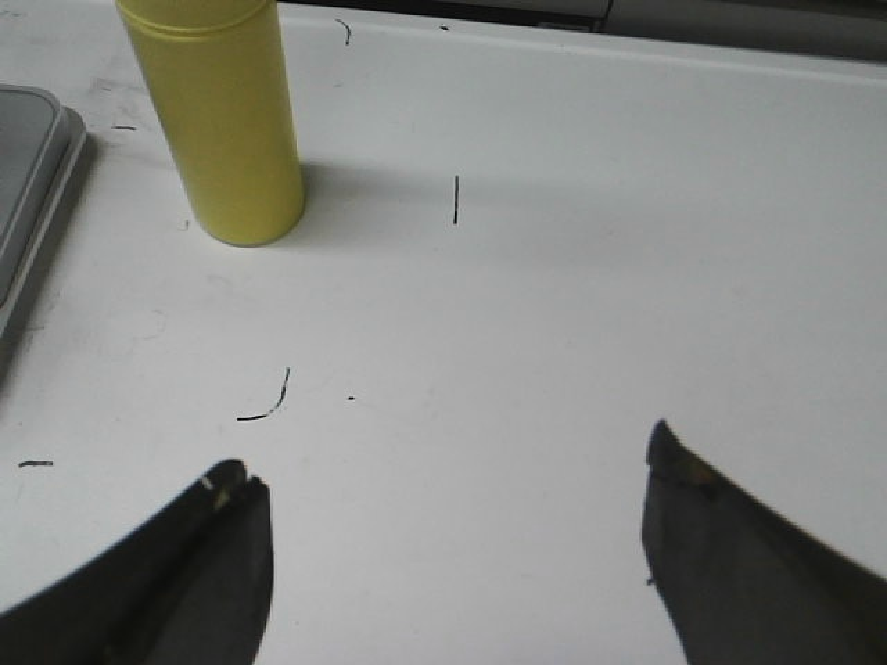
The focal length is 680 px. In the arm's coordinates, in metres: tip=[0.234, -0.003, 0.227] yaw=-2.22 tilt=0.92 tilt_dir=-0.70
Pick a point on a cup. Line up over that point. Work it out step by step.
Cup: pixel (208, 54)
Where the gripper would land: (426, 651)
Gap right in the picture ≈ -0.090 m
Gap up in the picture ≈ 0.201 m
Picture right, in the arm's axes = (cos(yaw), sin(yaw)) = (cos(-2.22), sin(-2.22)) = (-0.605, -0.797)
Picture up, in the arm's axes = (-sin(yaw), cos(yaw)) = (0.797, -0.605)
Move = gap right × picture right + gap up × picture up = -0.090 × (-0.605, -0.797) + 0.201 × (0.797, -0.605) = (0.215, -0.050) m
Goal = tip + move = (0.234, -0.003) + (0.215, -0.050) = (0.449, -0.053) m
Distance to move = √(0.215² + (-0.050)²) = 0.221 m
Lined up to begin with (within 0.02 m)? 0.221 ≥ 0.02, so no
